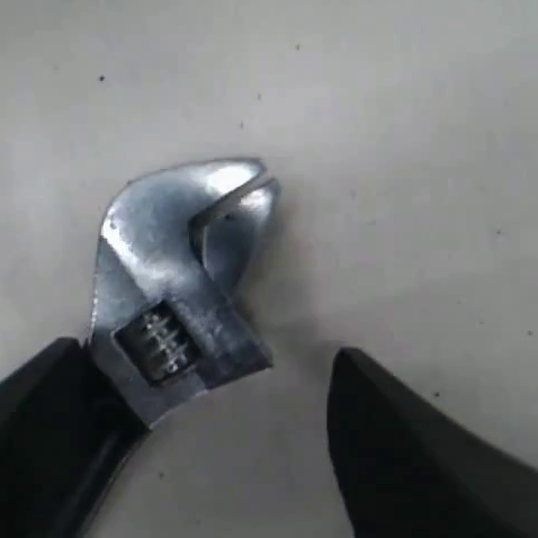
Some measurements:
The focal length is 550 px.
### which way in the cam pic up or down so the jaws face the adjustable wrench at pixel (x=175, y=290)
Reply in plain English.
Camera frame says up.

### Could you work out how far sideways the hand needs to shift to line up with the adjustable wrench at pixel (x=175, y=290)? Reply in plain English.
Around 6 mm left.

